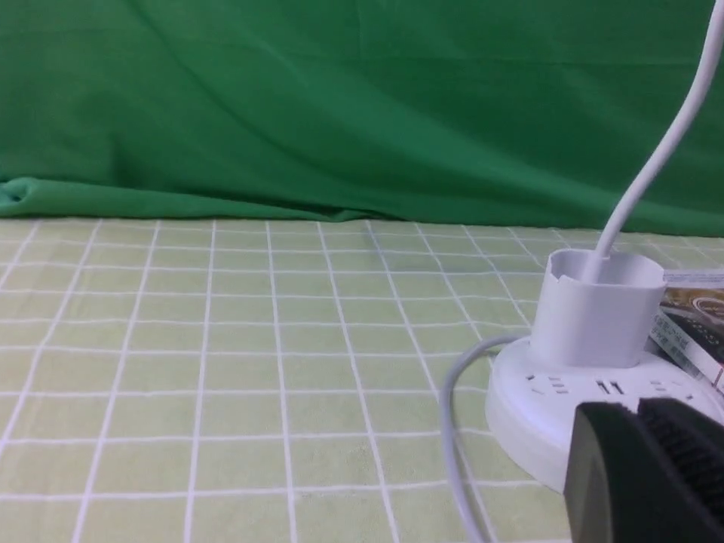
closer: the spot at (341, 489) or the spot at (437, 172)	spot at (341, 489)
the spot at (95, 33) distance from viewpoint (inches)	23.5
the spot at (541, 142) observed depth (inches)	26.7
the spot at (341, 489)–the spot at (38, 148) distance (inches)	17.9
